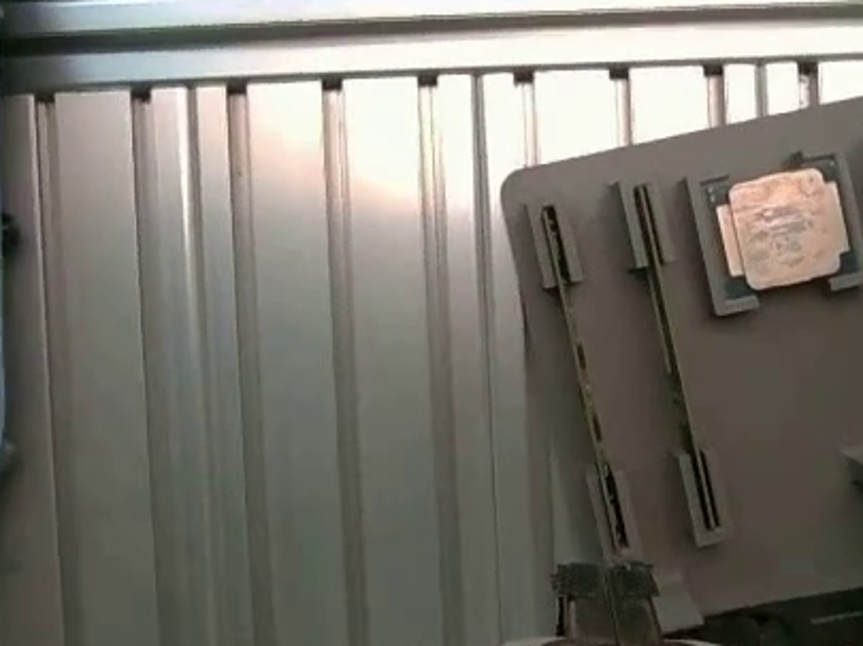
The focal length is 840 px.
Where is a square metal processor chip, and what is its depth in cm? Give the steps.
Pixel: (785, 214)
Edge pixels: (778, 172), (802, 283)
Size in pixels = sqrt((802 - 778)^2 + (283 - 172)^2) = 114 px
Actual size ≈ 4.5 cm
Distance from the camera = focal length * actual size / size in pixels = 840 * 4.5 / 114 = 33.2 cm
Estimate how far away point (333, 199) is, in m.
0.352
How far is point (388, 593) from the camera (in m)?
0.347
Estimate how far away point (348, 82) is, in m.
0.349
